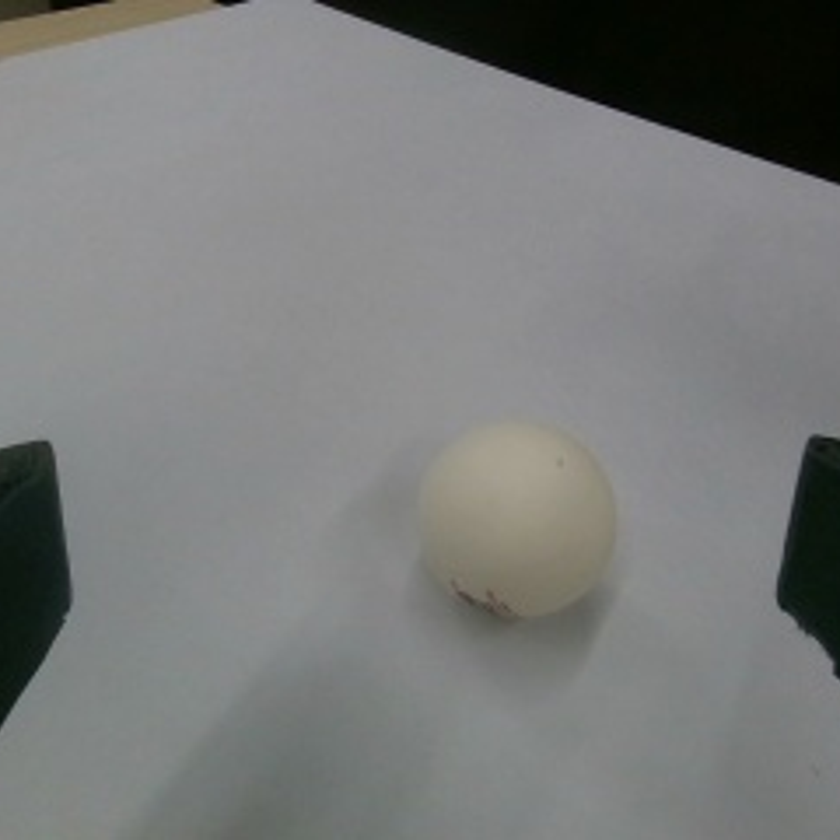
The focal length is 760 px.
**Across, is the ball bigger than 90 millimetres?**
no

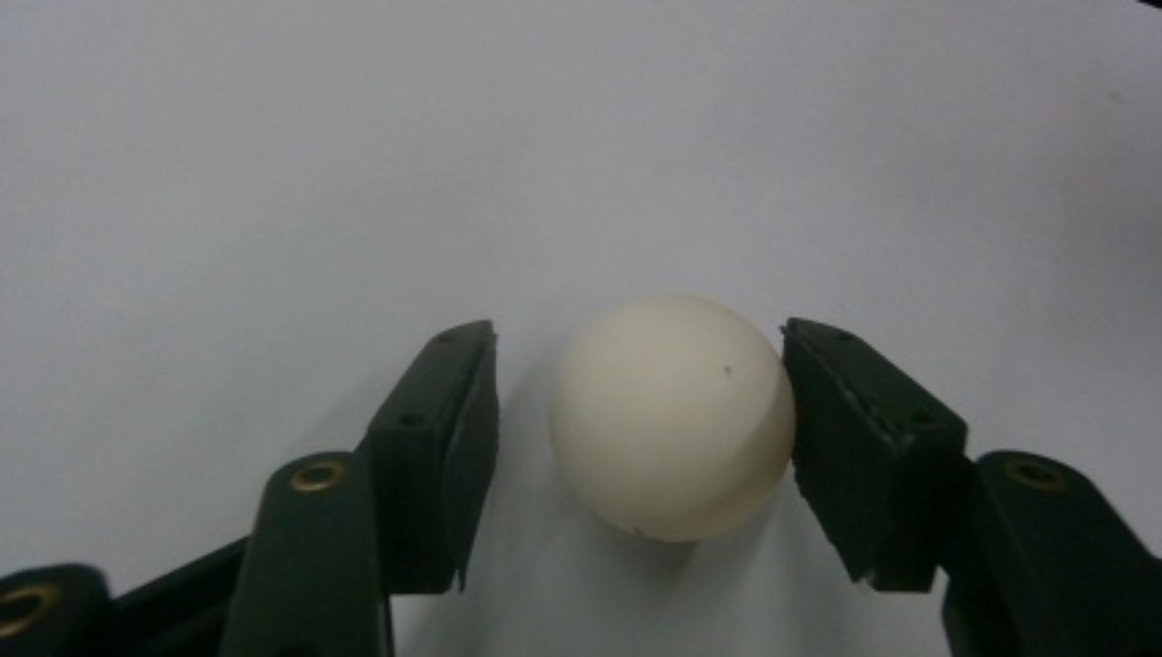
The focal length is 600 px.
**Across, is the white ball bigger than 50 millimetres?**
no

